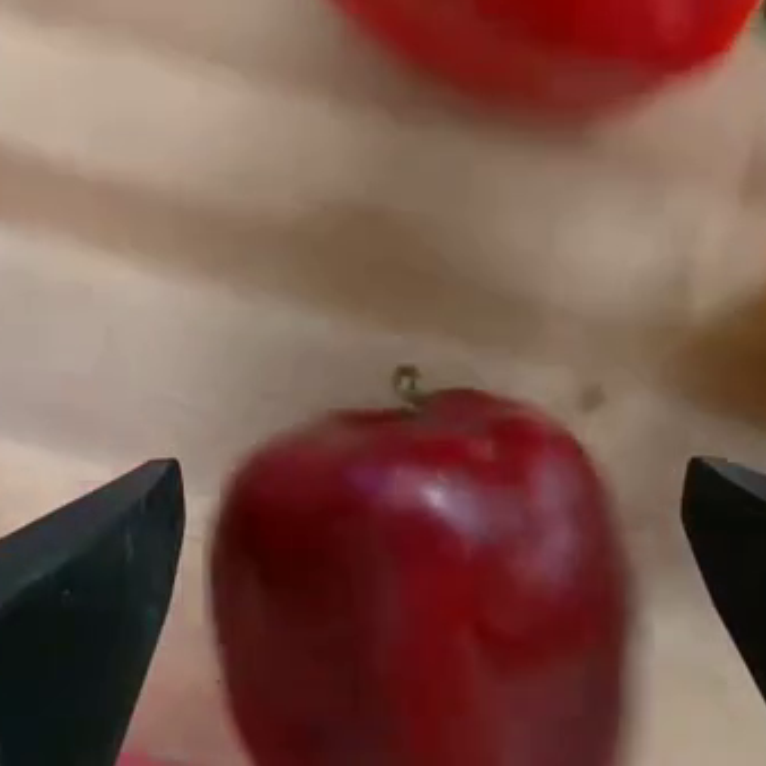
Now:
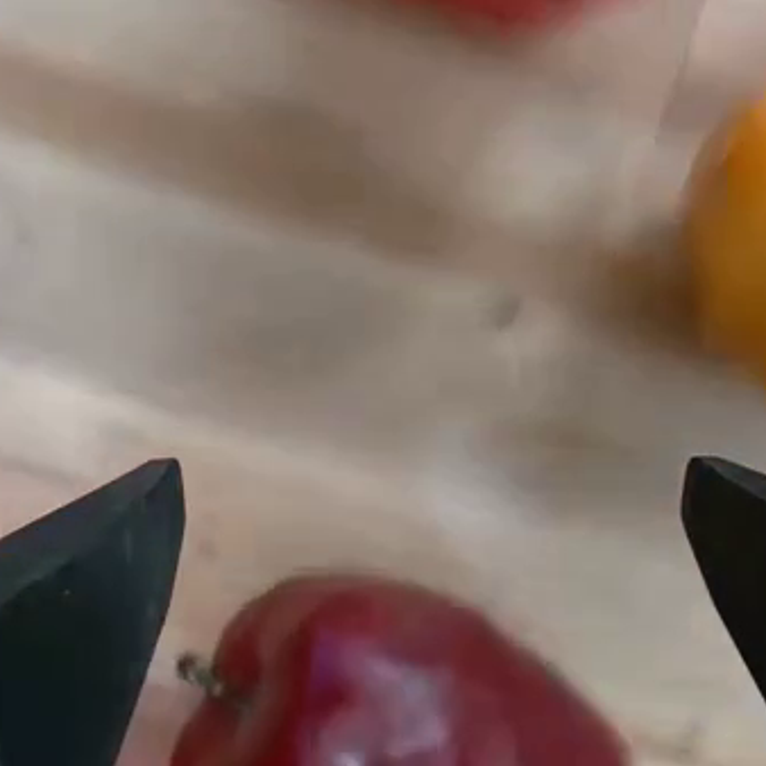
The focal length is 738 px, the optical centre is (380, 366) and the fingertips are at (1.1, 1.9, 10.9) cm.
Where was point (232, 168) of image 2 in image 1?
[309, 271]
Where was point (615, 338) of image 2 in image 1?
[707, 422]
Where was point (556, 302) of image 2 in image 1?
[643, 385]
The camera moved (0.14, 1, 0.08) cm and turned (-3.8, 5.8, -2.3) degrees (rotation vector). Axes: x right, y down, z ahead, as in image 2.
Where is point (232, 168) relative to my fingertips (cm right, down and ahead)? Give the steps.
Match in image 1: (309, 271)
Lens distortion: small
With the camera's turn undone = (309, 271) rotated by (3.8, -5.8, 2.3) degrees = (236, 215)
Parallax in y = 215 − 168 = 47 px
Pixels from centre = 215 − 366 = -151 px
Depth = (focal length × move down − pixels from centre × move ahead) / parallax = (738 × 1 − (-151) × 0.08) / 47 = (738 − (-12.08)) / 47 = 750.08 / 47 = 16.0 cm
Right of the camera = (x − centre x) × depth / focal length = (232 − 380) × 16.0 / 738 = -3.2 cm
Down from the camera = (y − centre y) × depth / focal length = (168 − 366) × 16.0 / 738 = -4.3 cm
Offset = (right, down, depth) − fingertips = (-3.2, -4.3, 16.0) − (1.1, 1.9, 10.9) = (-4.3, -6.2, 5.1) cm
Would closing now pinch that exact spot? no
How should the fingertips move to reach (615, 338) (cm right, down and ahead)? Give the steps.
Match in image 1: (707, 422)
Lens distortion: small
With the camera's turn undone = (707, 422) rotated by (3.8, -5.8, 2.3) degrees = (619, 383)
Parallax in y = 383 − 338 = 45 px
Pixels from centre = 383 − 366 = 17 px
Depth = (focal length × move down − pixels from centre × move ahead) / parallax = (738 × 1 − 17 × 0.08) / 45 = (738 − 1.36) / 45 = 736.64 / 45 = 16.4 cm
Right of the camera = (x − centre x) × depth / focal length = (615 − 380) × 16.4 / 738 = 5.2 cm
Down from the camera = (y − centre y) × depth / focal length = (338 − 366) × 16.4 / 738 = -0.6 cm
Offset = (right, down, depth) − fingertips = (5.2, -0.6, 16.4) − (1.1, 1.9, 10.9) = (4.1, -2.5, 5.5) cm
Would closing now pinch that exact spot? no
